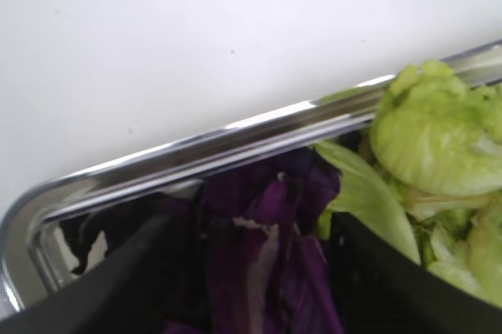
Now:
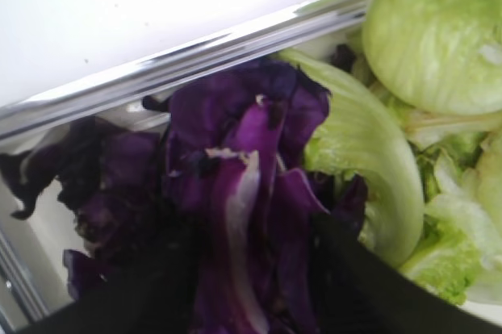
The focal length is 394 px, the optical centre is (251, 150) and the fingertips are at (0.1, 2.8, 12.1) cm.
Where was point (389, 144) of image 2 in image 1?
[391, 218]
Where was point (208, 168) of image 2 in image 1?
[234, 235]
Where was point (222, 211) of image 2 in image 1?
[245, 275]
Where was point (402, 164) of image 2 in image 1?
[401, 236]
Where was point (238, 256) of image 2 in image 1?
[256, 316]
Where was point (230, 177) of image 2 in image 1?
[253, 246]
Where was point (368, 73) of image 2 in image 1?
[372, 156]
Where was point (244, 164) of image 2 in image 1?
[265, 236]
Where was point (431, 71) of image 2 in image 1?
[426, 162]
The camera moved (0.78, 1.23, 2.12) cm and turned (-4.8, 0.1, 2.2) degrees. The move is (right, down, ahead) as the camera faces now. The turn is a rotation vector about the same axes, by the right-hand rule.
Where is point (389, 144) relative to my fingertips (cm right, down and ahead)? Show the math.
Match in image 1: (391, 218)
Lens distortion: small
Without the rotation = (391, 218) rotated by (4.8, -0.1, -2.2) degrees = (391, 179)
Parallax in y = 179 - 144 = 35 px
Pixels from centre = 179 - 150 = 29 px
Depth = (focal length · move down - pixels from centre · move ahead) / parallax = (394 · 1.23 - 29 · 2.12) / 35 = (484.62 - 61.48) / 35 = 423.14 / 35 = 12.1 cm
Right of the camera = (x - centre x) · depth / focal length = (389 - 251) · 12.1 / 394 = 4.2 cm
Down from the camera = (y - centre y) · depth / focal length = (144 - 150) · 12.1 / 394 = -0.2 cm
Offset = (right, down, depth) - fingertips = (4.2, -0.2, 12.1) - (0.1, 2.8, 12.1) = (4.1, -3.0, 0.0) cm
Would closing now pinch that exact spot? no
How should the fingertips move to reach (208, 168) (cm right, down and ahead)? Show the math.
Match in image 1: (234, 235)
Lens distortion: small
Without the rotation = (234, 235) rotated by (4.8, -0.1, -2.2) degrees = (236, 202)
Parallax in y = 202 - 168 = 34 px
Pixels from centre = 202 - 150 = 52 px
Depth = (focal length · move down - pixels from centre · move ahead) / parallax = (394 · 1.23 - 52 · 2.12) / 34 = (484.62 - 110.24) / 34 = 374.38 / 34 = 11.0 cm
Right of the camera = (x - centre x) · depth / focal length = (208 - 251) · 11.0 / 394 = -1.2 cm
Down from the camera = (y - centre y) · depth / focal length = (168 - 150) · 11.0 / 394 = 0.5 cm
Offset = (right, down, depth) - fingertips = (-1.2, 0.5, 11.0) - (0.1, 2.8, 12.1) = (-1.3, -2.3, -1.1) cm
Would closing now pinch that exact spot? no
